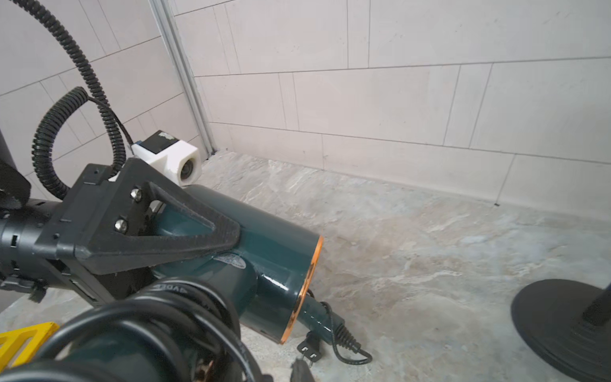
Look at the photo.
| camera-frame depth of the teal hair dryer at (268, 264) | 0.161 m |
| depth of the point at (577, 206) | 0.468 m |
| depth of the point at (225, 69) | 0.693 m |
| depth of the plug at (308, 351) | 0.316 m |
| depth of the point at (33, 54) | 0.485 m |
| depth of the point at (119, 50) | 0.614 m |
